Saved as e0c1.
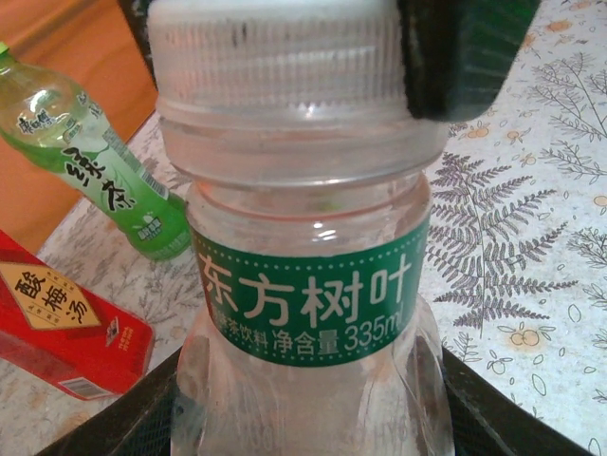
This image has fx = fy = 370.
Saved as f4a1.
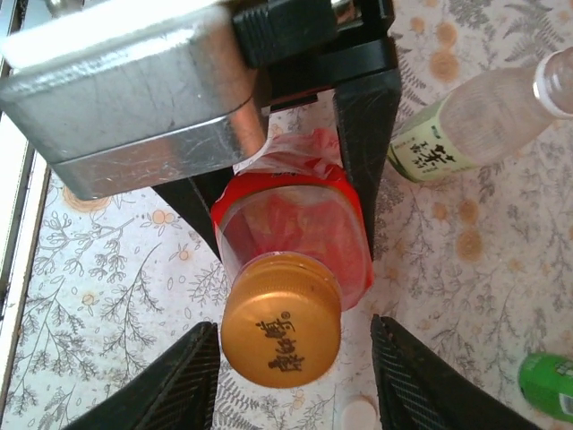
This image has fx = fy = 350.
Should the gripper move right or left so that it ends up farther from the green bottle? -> left
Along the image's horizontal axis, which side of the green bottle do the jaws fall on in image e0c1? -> right
